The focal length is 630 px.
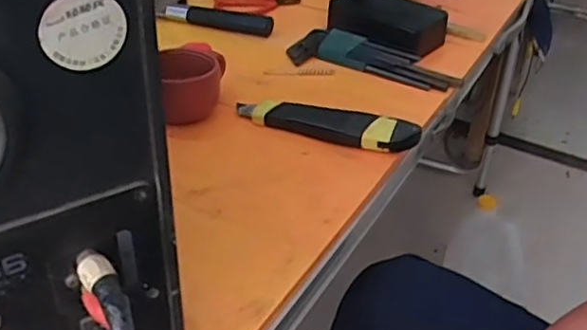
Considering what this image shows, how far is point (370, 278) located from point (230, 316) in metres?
0.16

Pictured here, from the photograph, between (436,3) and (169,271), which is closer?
(169,271)

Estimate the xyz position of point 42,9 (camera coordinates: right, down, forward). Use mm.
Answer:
(-77, -48, 200)

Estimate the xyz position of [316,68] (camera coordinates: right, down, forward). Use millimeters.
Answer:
(24, -97, 633)

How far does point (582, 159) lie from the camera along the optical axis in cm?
137.8

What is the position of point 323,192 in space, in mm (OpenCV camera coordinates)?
(23, 20, 476)

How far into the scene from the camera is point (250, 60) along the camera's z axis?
26.59 inches

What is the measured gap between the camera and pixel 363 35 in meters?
0.66

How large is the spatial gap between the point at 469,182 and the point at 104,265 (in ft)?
3.76

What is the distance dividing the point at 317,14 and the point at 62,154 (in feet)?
1.89

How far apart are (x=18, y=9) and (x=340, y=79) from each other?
46.1 cm

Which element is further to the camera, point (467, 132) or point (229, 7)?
point (467, 132)

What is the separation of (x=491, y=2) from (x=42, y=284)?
702mm

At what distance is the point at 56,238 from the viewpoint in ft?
0.81

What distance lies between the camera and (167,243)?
277 mm

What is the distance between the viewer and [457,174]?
1291mm

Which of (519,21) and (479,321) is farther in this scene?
(519,21)

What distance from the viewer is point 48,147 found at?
0.23m

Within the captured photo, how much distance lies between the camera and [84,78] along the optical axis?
22.1 cm

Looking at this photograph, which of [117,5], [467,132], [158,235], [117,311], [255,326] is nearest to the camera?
[117,5]

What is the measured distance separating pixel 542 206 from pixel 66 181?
109.7 cm

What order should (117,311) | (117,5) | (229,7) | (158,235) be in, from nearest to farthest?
(117,5), (117,311), (158,235), (229,7)

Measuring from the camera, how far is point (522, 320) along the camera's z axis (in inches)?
18.43
